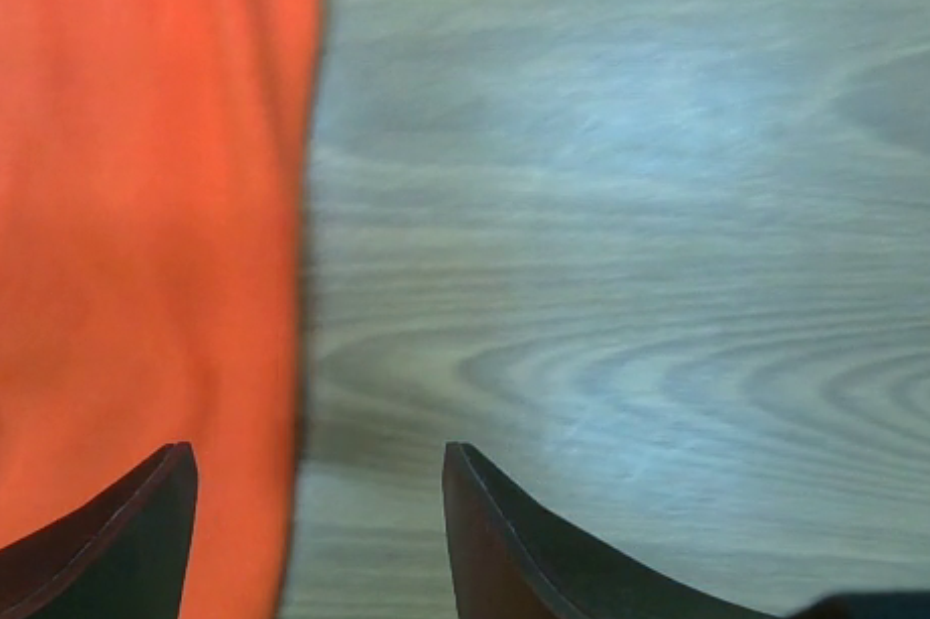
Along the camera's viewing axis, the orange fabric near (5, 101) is 19.3 cm out.
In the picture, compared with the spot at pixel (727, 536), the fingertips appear higher.
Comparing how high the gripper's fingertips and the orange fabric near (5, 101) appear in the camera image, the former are lower.
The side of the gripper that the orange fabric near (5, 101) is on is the left.
